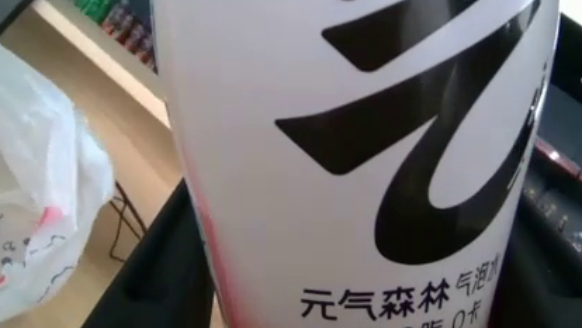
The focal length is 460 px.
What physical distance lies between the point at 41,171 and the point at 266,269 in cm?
36.6

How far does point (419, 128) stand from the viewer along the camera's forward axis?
0.201ft

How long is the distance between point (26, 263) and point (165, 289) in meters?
0.270

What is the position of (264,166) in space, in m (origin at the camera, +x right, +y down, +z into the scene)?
(-0.003, 0.000, 0.064)

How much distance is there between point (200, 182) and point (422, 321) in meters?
0.043

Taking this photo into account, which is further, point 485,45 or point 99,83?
point 99,83

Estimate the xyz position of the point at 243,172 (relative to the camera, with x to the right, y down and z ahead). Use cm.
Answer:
(-0.6, 0.1, 6.5)

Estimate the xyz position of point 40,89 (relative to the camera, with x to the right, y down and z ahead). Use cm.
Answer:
(-21.1, -6.3, 39.9)

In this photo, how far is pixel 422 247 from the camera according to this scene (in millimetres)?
70

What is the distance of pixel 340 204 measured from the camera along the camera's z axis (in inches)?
2.56

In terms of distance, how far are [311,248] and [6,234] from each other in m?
0.392

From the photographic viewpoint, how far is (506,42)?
0.061m

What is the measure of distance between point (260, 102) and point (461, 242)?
39mm

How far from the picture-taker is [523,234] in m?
0.092

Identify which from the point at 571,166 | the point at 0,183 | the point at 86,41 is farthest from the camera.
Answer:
the point at 571,166

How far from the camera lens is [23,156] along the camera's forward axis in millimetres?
385

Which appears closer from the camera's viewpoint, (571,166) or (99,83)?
(99,83)

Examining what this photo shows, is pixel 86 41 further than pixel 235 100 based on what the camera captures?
Yes

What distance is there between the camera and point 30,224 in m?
0.392

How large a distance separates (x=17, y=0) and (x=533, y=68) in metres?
0.602

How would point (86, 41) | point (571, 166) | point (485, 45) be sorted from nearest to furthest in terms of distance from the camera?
point (485, 45)
point (86, 41)
point (571, 166)

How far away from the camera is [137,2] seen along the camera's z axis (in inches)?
71.15

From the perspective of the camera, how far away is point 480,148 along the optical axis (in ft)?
0.213
